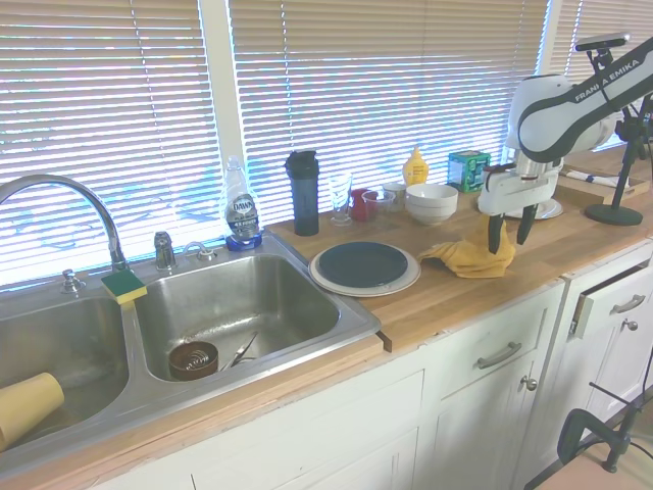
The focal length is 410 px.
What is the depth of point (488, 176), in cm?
77.8
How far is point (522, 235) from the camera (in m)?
0.905
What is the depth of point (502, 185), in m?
0.784
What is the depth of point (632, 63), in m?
0.547
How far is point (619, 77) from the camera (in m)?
0.560
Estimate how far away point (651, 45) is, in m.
0.530
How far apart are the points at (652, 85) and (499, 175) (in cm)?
28.0
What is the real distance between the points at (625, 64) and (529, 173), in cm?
25.6
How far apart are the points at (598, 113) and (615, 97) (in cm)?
2.8
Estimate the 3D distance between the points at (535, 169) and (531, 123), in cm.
15.4
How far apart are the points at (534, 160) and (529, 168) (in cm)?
10.0
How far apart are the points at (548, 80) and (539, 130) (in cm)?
14.1
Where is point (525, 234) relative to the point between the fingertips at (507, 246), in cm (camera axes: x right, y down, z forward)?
4.0, -2.7, -0.1
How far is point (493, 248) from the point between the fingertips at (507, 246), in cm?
4.9
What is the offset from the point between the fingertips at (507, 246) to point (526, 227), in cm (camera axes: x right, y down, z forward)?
3.9, -4.3, -0.8
